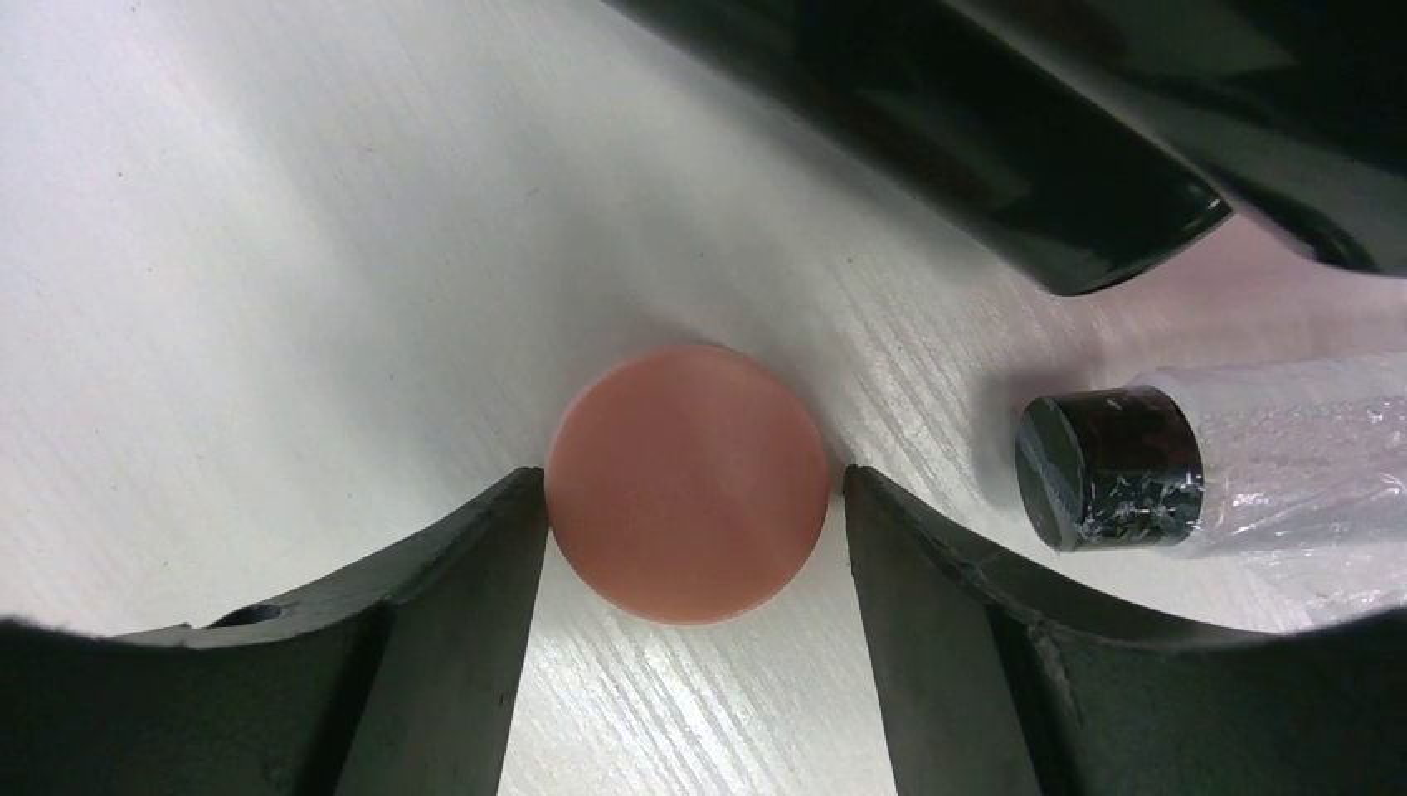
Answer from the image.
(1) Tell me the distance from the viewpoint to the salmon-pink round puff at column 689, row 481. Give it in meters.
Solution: 0.137 meters
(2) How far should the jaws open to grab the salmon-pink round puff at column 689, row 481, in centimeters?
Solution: 5.5 centimeters
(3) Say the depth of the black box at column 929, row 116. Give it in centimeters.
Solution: 10.0 centimeters
